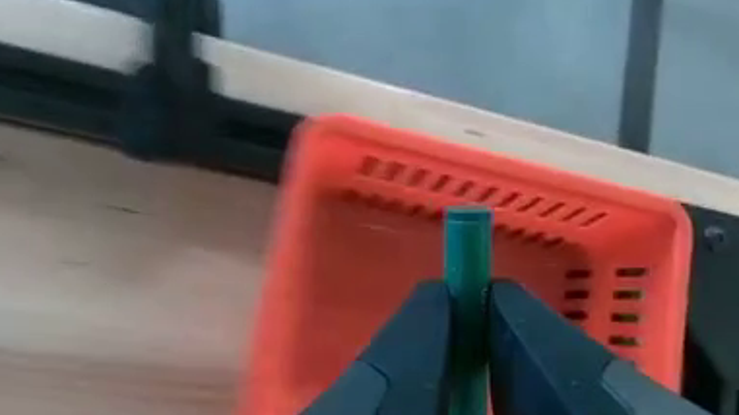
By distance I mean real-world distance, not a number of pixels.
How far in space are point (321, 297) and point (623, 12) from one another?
1210 millimetres

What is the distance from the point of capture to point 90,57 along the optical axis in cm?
20.8

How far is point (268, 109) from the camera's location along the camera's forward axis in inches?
7.67

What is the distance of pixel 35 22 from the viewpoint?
0.206 metres

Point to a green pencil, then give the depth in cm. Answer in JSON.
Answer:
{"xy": [464, 245], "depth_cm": 10.6}

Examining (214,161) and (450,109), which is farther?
(450,109)

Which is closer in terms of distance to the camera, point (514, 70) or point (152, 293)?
point (152, 293)

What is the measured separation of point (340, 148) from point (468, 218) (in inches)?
2.60

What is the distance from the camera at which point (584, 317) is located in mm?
208

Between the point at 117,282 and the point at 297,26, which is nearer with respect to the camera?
the point at 117,282

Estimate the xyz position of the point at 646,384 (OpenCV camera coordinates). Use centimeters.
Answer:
(3.1, 1.9, 6.7)

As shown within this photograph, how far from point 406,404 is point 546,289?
0.164 m

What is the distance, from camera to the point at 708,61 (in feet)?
4.060

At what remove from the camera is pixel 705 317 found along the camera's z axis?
0.686 ft

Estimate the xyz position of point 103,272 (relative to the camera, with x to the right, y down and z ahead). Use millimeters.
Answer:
(-81, 20, 199)

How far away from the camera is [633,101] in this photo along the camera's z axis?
1180mm

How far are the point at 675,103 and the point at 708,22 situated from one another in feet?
0.710

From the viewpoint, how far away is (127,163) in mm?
205
